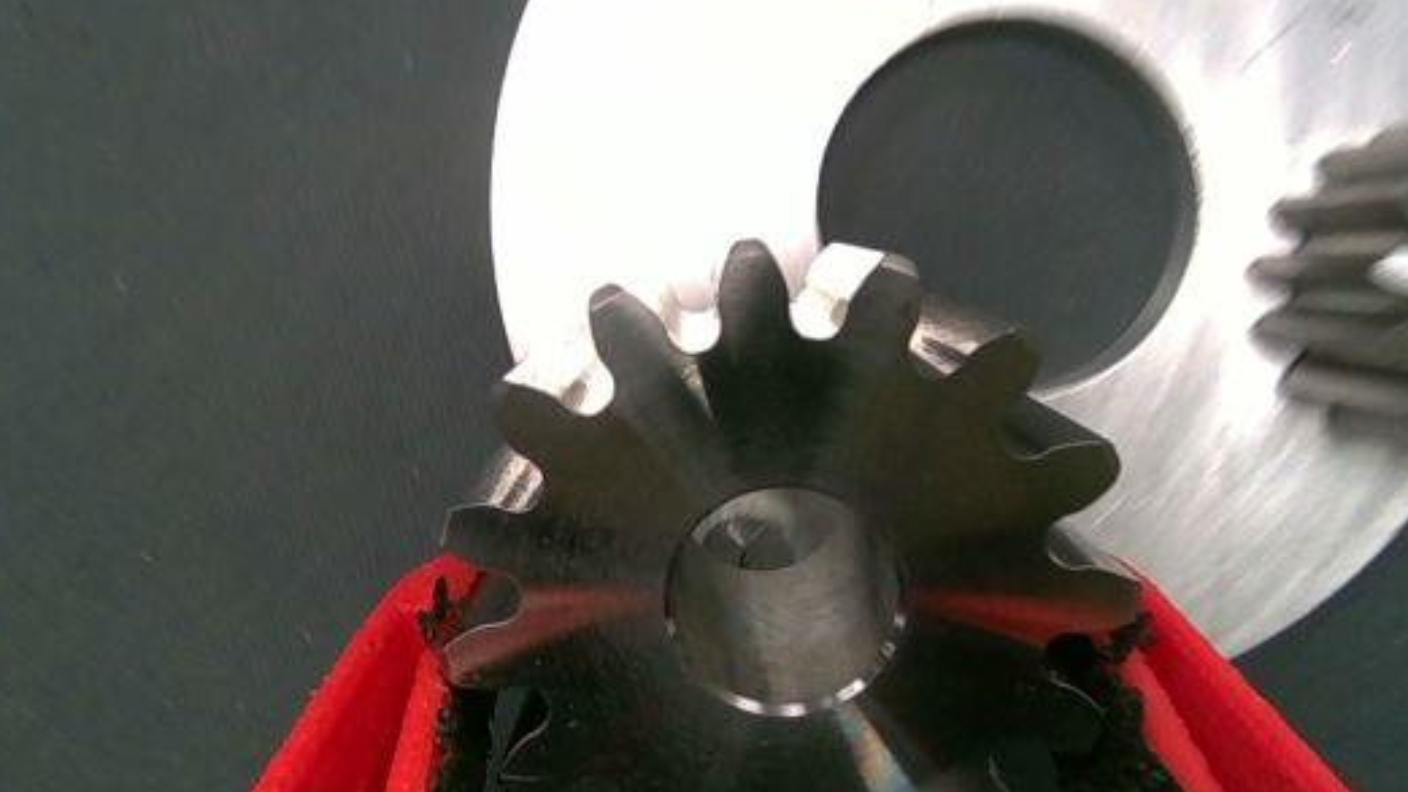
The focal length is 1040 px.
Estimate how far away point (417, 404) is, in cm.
14.6
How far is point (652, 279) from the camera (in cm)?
13.8
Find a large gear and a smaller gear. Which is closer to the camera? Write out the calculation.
Large gear: pixel (728, 669), depth ~ 7.7 cm
Smaller gear: pixel (1401, 320), depth ~ 11.7 cm
Comparison: 7.7 < 11.7
Closer to the camera: large gear
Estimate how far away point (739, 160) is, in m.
0.138
